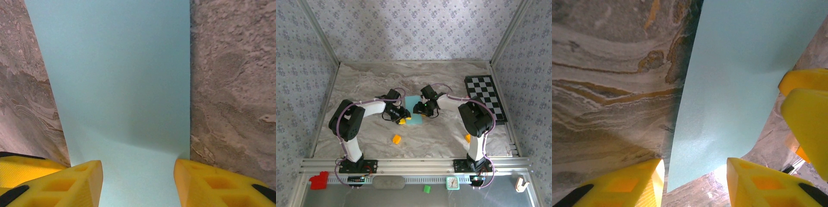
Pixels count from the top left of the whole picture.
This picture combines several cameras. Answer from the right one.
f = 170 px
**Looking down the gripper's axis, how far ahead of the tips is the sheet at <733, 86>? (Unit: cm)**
Roughly 1.9 cm

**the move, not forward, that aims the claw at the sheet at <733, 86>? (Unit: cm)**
2.1 cm right and 4.0 cm up

